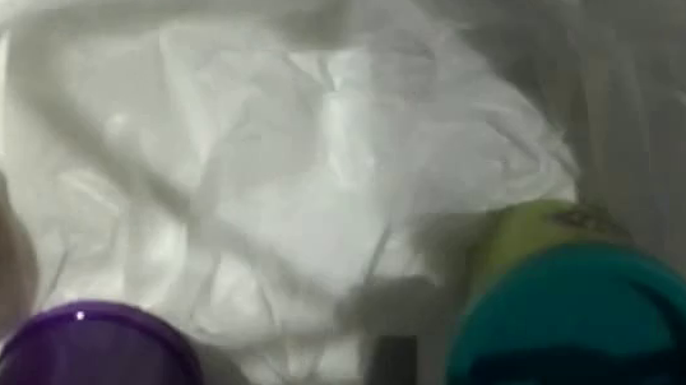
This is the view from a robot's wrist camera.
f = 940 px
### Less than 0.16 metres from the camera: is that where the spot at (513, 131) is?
No.

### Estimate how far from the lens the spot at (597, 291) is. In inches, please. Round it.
6 inches.

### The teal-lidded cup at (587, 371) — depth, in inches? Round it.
6 inches.

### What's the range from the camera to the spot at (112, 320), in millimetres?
212 millimetres.

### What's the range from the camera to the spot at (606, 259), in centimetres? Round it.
16 centimetres.

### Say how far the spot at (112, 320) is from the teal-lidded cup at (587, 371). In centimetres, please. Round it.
11 centimetres.

